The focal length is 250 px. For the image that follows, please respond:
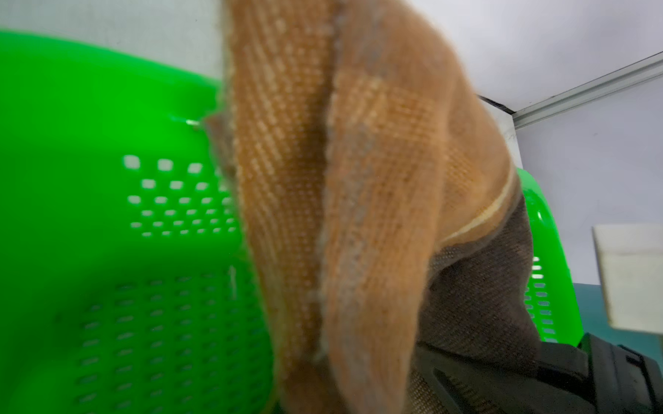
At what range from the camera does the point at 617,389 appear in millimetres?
119

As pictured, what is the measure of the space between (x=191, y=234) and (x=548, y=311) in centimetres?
30.7

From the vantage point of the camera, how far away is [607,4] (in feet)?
0.86

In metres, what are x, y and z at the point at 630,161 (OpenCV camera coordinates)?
(0.514, -0.074, 0.412)

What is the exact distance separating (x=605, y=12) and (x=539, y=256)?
0.925 ft

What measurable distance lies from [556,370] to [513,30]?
0.32 m

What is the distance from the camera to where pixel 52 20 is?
0.12 metres

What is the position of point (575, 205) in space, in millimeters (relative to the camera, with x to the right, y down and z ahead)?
(474, -3, 470)

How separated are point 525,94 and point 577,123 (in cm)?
12.3

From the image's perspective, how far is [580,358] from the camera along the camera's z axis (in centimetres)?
13.7

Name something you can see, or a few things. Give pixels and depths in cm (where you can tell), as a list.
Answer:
- scarf (368, 211)
- basket (99, 171): 10.4 cm

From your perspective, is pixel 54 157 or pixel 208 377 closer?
pixel 54 157

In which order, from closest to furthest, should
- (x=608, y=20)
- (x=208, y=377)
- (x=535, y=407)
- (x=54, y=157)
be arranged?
(x=54, y=157), (x=535, y=407), (x=208, y=377), (x=608, y=20)

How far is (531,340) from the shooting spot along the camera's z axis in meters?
0.14

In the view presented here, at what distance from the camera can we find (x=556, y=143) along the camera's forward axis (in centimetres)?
48.2

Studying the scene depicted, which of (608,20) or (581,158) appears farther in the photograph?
(581,158)

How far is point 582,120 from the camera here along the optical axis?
0.45 m

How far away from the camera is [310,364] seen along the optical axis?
0.07 m
